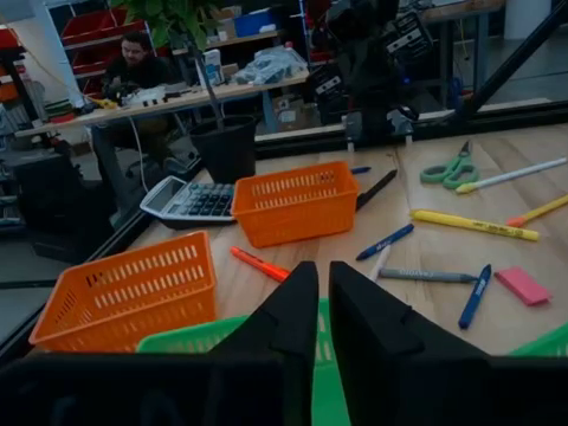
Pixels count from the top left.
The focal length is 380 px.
Approaching the red pen near <273, 271> to sweep it over to the pale white stick near <387, 250>: come at it from the left or right, in camera terms?
Answer:
Left
Which way would you flick the red pen near <273, 271>, right or left from the camera's view, to shrink its gap to the pale white stick near <387, 250>?
Answer:
Right
